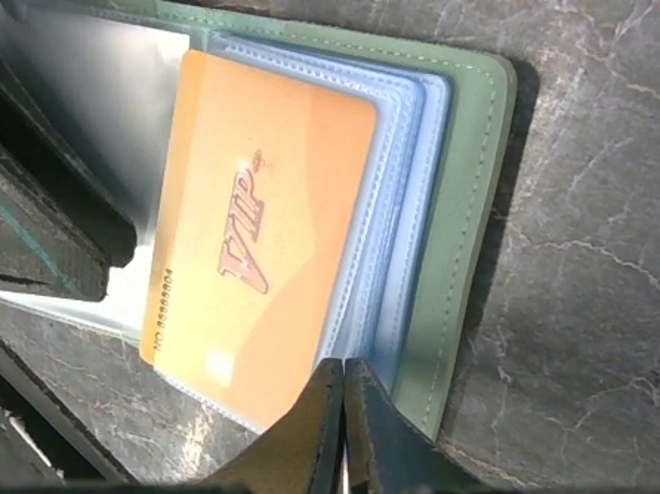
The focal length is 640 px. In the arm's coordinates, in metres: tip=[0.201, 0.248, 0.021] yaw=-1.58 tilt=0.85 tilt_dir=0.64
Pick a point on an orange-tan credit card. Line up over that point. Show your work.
Orange-tan credit card: pixel (268, 150)
Spot straight below the gripper: (377, 353)
Error right in the image ≈ -0.020 m
Error up in the image ≈ 0.050 m
Image right, in the arm's axes = (cos(yaw), sin(yaw)) = (cos(-1.58), sin(-1.58)) = (-0.009, -1.000)
Image up, in the arm's axes = (-sin(yaw), cos(yaw)) = (1.000, -0.009)
Move = error right · image right + error up · image up = -0.020 · (-0.009, -1.000) + 0.050 · (1.000, -0.009) = (0.050, 0.020) m
Target = tip + move = (0.201, 0.248) + (0.050, 0.020) = (0.251, 0.268) m
Length of the move = √(0.050² + 0.020²) = 0.054 m
Lined up to begin with (within 0.02 m)? 0.054 ≥ 0.02, so no
